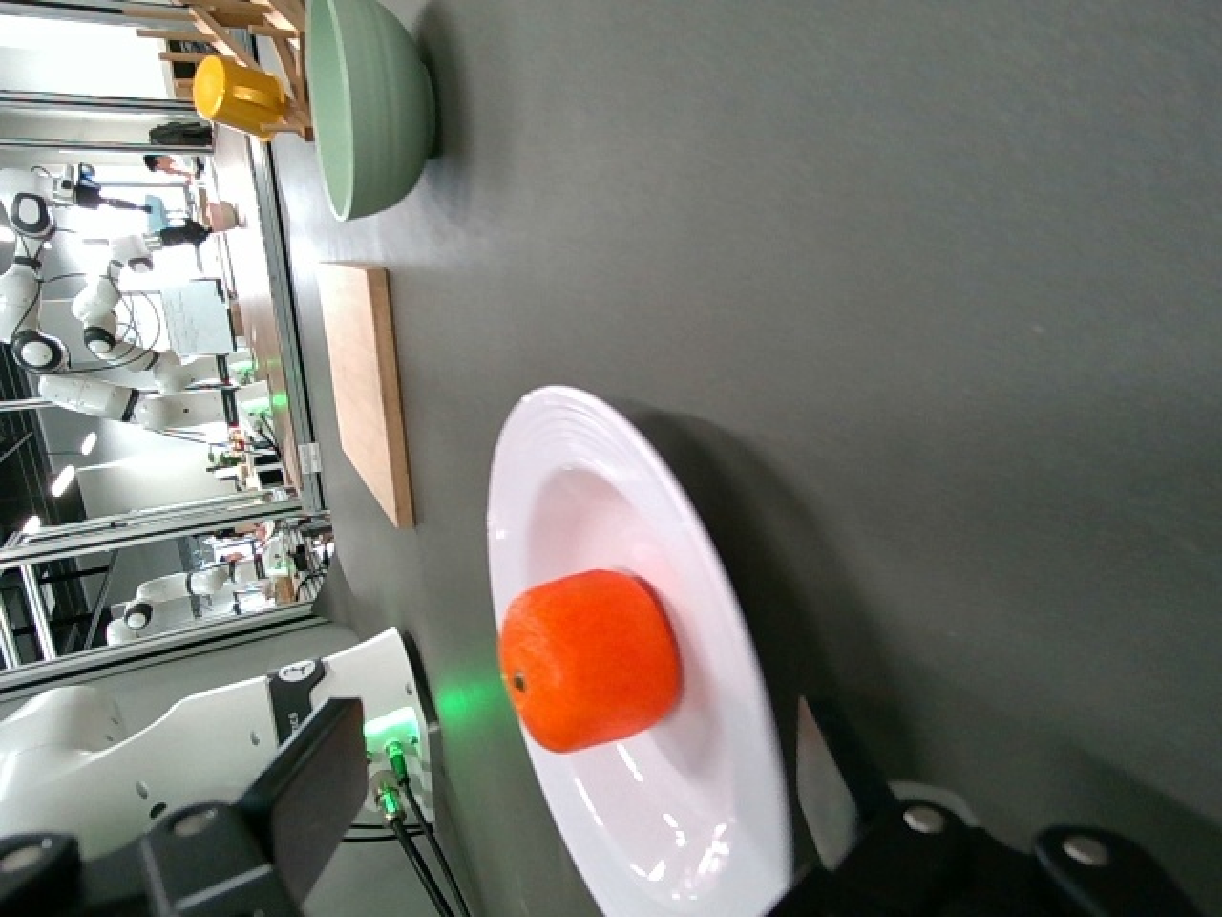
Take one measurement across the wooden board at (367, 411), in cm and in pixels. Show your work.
Real size ≈ 23.0 cm
Opposite edges: (351, 265), (377, 500)
Size in the image = √((377 - 351)² + (500 - 265)²) = 236 px
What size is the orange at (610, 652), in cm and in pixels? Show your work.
Real size ≈ 6.3 cm
Opposite edges: (507, 683), (671, 634)
Size in the image = √((671 - 507)² + (683 - 634)²) = 171 px
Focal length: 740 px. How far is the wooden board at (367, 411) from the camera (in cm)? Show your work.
Depth = focal length · real size / size in the image = 740 · 23.0 / 236 = 72.1 cm
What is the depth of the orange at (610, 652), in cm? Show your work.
Depth = focal length · real size / size in the image = 740 · 6.3 / 171 = 27.3 cm
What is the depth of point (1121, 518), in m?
0.128
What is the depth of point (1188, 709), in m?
0.123
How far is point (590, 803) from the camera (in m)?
0.317
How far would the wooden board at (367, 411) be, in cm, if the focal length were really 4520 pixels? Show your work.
Depth = focal length · real size / size in the image = 4520 · 23.0 / 236 = 440.5 cm
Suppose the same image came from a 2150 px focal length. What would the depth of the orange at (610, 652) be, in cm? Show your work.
Depth = focal length · real size / size in the image = 2150 · 6.3 / 171 = 79.2 cm
